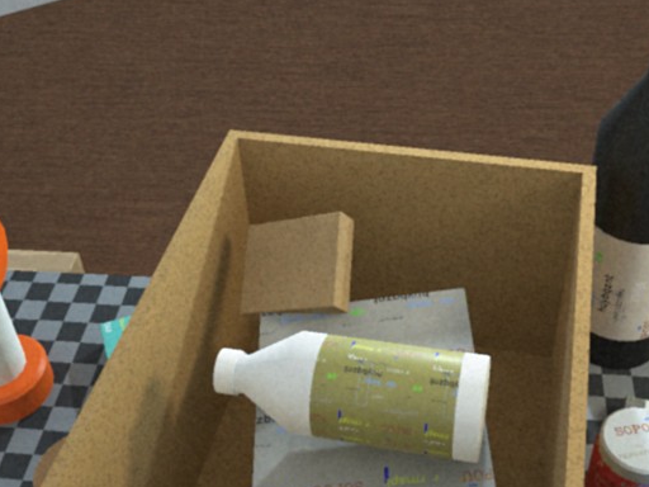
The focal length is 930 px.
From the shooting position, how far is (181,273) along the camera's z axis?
27.09 inches

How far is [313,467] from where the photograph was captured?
0.629m

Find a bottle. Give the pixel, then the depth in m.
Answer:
(365,392), 0.581 m

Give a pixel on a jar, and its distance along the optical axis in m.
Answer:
(631,472), 0.642 m

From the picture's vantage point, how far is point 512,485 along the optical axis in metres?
0.768

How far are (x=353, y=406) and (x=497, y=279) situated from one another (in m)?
0.278

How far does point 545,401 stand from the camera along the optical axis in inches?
32.62

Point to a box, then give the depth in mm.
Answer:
(298, 266), 724 mm

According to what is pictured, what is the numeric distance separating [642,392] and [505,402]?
0.404ft

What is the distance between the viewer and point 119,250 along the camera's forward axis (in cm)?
242.7

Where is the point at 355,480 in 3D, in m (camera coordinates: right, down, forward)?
(0.020, 0.156, 0.617)

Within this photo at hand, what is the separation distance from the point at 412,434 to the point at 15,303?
535mm

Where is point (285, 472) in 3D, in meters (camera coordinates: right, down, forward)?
(-0.026, 0.154, 0.630)

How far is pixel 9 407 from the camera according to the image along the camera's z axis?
827 millimetres

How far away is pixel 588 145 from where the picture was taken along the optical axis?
8.711 feet

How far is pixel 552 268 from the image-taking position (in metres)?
0.792

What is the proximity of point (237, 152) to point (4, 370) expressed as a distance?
286 millimetres
